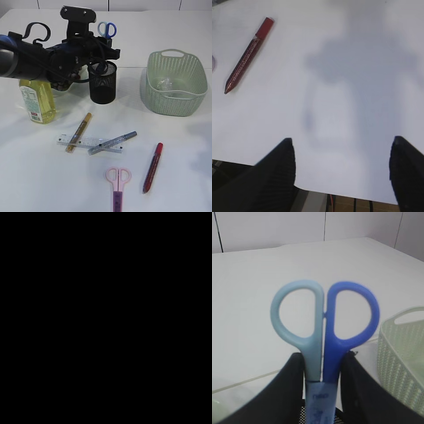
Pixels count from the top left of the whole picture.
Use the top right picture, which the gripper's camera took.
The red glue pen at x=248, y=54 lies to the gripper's left.
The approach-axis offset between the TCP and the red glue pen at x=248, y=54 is 22.4 centimetres.
